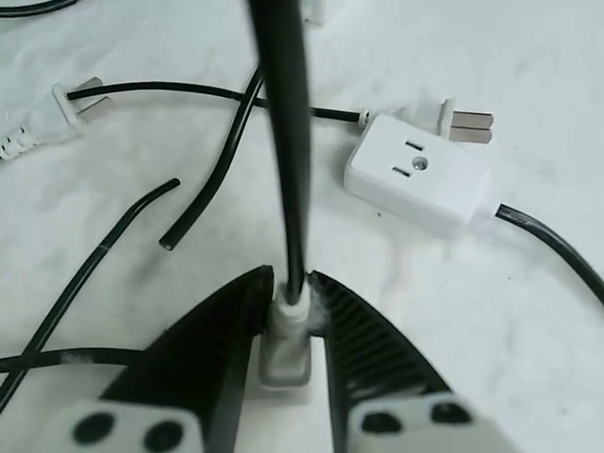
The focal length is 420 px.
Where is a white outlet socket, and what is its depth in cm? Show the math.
Location: (420, 174)
Endpoints: (400, 216), (438, 136)
Size in the image = √((438 − 400)² + (216 − 136)²) = 89 px
Physical size ≈ 3.2 cm
Depth = focal length × physical size ÷ size in the image = 420 × 3.2 ÷ 89 = 15.1 cm
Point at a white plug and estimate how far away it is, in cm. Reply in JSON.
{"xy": [284, 352], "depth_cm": 12.0}
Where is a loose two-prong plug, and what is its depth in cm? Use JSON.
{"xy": [462, 124], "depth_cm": 17.4}
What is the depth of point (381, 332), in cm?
10.5
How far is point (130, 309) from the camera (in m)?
0.157
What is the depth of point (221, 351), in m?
0.097
